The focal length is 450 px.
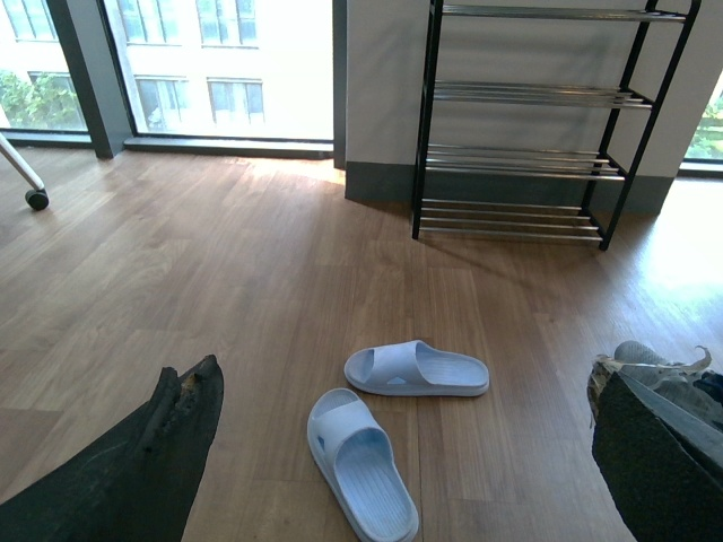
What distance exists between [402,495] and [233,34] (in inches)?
64.31

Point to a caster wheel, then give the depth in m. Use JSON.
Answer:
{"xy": [36, 200], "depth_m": 1.326}

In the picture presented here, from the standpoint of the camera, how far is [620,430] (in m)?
0.09

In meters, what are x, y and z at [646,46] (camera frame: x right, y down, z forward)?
(0.682, -0.553, 1.069)

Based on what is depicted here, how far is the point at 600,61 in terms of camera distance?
109.8 centimetres

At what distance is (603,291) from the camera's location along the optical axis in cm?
102.2

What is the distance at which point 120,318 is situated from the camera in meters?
0.89

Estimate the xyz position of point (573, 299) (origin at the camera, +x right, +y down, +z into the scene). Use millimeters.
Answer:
(468, 49, 992)

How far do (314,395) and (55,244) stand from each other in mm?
844

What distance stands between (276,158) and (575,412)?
4.636 ft

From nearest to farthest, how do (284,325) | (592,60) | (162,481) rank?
(162,481), (284,325), (592,60)

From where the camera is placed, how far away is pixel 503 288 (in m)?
1.02

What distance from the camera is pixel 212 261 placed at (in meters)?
1.08

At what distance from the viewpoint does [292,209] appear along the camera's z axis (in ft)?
4.47

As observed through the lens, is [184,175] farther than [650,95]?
Yes

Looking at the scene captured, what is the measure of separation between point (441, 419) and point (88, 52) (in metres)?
1.67

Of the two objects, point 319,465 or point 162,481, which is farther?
point 319,465

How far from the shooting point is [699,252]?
1204mm
